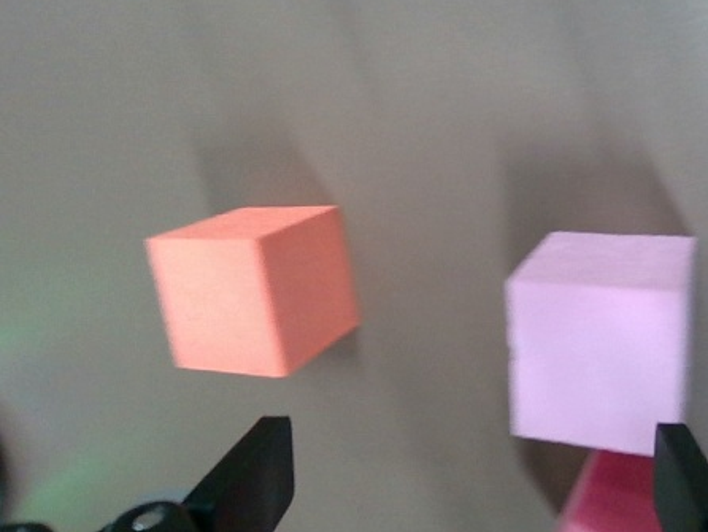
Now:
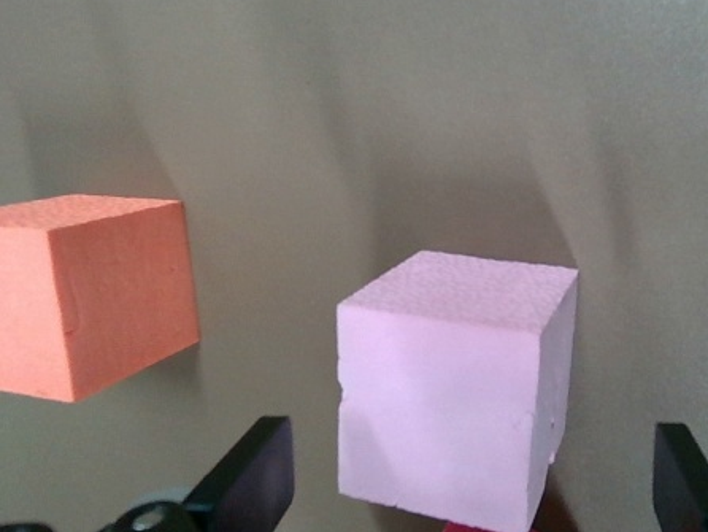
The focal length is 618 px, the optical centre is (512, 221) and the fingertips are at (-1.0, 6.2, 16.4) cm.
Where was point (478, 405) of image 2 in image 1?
[632, 353]
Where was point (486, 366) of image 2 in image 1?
[637, 320]
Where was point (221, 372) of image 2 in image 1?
[381, 349]
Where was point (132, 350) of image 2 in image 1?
[316, 333]
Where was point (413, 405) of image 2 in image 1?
[577, 357]
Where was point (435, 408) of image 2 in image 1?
[596, 358]
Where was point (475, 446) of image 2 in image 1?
[631, 387]
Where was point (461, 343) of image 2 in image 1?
[615, 304]
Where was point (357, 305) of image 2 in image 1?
[523, 280]
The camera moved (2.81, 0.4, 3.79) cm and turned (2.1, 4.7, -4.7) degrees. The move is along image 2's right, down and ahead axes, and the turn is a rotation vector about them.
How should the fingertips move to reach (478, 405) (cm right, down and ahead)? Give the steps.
Match in image 1: (632, 353)
Lens distortion: small
Corrected for the turn = (632, 353) rotated by (-2.1, -4.7, 4.7) degrees = (569, 382)
Shift in x = 569 − 478 = 91 px
Pixels from centre = 569 − 512 = 57 px
Depth = (focal length × move right − pixels from centre × move ahead) / shift = (618 × 2.81 − 57 × 3.79) / 91 = (1736.58 − 216.03) / 91 = 1520.55 / 91 = 16.7 cm
Right of the camera = (x − centre x) × depth / focal length = (478 − 512) × 16.7 / 618 = -0.9 cm
Down from the camera = (y − centre y) × depth / focal length = (405 − 221) × 16.7 / 618 = 5.0 cm
From the fingertips = (right, down, depth) − fingertips = (-0.9, 5.0, 16.7) − (-1.0, 6.2, 16.4) = (0.1, -1.2, 0.3) cm
Would the fingertips close on that exact spot? maybe
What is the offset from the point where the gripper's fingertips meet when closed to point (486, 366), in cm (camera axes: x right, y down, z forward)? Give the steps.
Match in image 1: (637, 320)
Lens distortion: small
Corrected for the turn = (637, 320) rotated by (-2.1, -4.7, 4.7) degrees = (576, 350)
Shift in x = 576 − 486 = 90 px
Pixels from centre = 576 − 512 = 64 px
Depth = (focal length × move right − pixels from centre × move ahead) / shift = (618 × 2.81 − 64 × 3.79) / 90 = (1736.58 − 242.56) / 90 = 1494.02 / 90 = 16.6 cm
Right of the camera = (x − centre x) × depth / focal length = (486 − 512) × 16.6 / 618 = -0.7 cm
Down from the camera = (y − centre y) × depth / focal length = (366 − 221) × 16.6 / 618 = 3.9 cm
From the fingertips = (right, down, depth) − fingertips = (-0.7, 3.9, 16.6) − (-1.0, 6.2, 16.4) = (0.3, -2.3, 0.2) cm
Would the fingertips close on that exact spot? no
